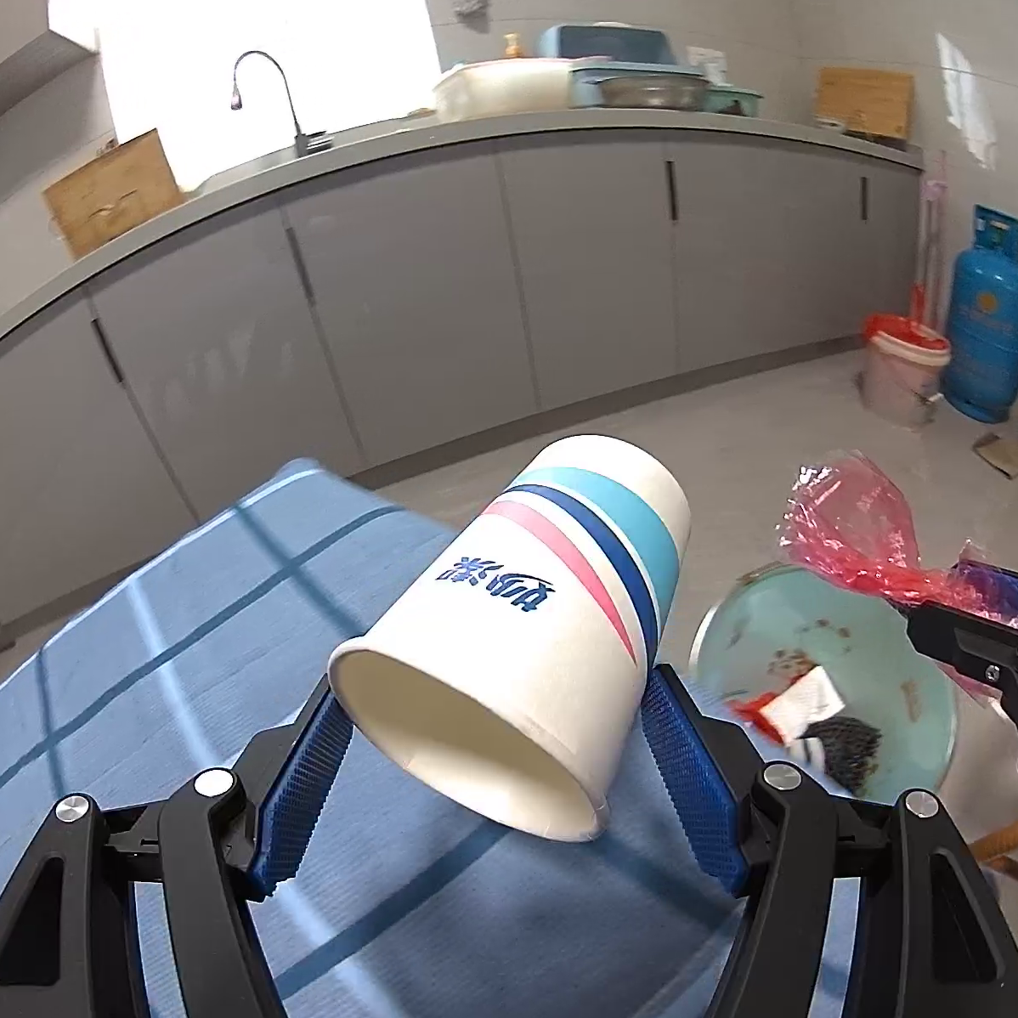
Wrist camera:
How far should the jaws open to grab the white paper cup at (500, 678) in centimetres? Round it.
5 cm or so.
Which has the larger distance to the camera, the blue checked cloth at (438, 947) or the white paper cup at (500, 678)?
The blue checked cloth.
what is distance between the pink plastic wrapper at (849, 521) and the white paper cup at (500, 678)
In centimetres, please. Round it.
Just about 13 cm.
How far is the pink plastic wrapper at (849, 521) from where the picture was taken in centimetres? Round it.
Maybe 14 cm.
